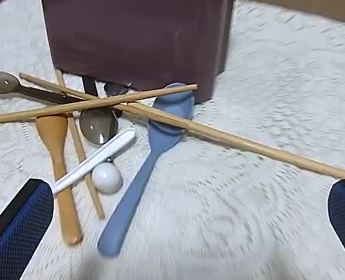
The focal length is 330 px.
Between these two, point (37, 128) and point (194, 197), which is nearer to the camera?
point (194, 197)

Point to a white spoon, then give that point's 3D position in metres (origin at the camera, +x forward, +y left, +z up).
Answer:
[97, 161], at (0.252, 0.058, -0.017)

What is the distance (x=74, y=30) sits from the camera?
0.290 metres

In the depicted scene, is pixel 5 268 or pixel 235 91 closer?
pixel 5 268

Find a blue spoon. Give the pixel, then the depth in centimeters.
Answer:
(151, 166), 25.3 centimeters

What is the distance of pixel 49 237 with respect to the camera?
0.212m

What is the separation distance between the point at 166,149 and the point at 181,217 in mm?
63

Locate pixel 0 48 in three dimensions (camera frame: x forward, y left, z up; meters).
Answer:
(0.377, 0.228, 0.111)

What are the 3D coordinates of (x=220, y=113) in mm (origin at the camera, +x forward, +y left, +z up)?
(294, -43, 24)

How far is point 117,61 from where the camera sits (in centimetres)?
29.6

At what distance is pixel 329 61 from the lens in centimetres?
34.3

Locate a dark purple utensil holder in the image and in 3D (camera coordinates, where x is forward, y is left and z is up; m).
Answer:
(140, 27), at (0.261, 0.027, 0.092)

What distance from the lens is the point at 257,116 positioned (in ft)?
0.948

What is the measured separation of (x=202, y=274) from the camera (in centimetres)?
19.5

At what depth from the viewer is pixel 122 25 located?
0.266m

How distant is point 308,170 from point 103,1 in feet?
0.721

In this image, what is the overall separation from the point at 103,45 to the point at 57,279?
8.01 inches

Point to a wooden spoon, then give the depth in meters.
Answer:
[60,166], 0.250 meters

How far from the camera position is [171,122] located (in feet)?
0.877

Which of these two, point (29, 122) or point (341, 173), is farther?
point (29, 122)
